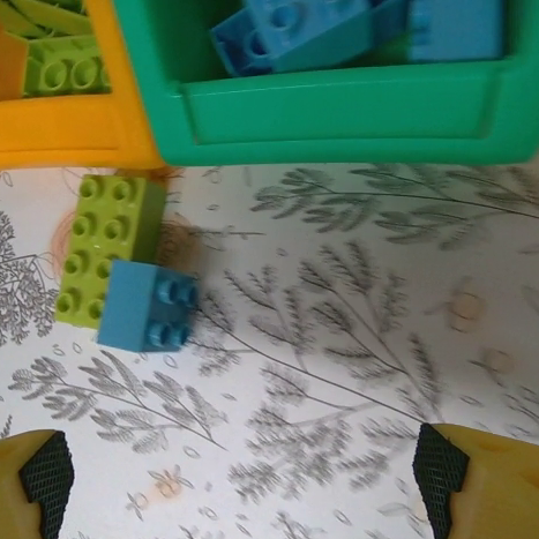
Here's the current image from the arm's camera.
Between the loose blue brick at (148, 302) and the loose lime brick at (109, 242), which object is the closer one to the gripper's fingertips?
The loose blue brick

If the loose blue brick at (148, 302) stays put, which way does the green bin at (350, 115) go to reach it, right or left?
Left

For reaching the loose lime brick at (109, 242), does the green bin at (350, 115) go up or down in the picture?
Down

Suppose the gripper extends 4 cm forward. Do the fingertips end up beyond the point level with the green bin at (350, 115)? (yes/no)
No

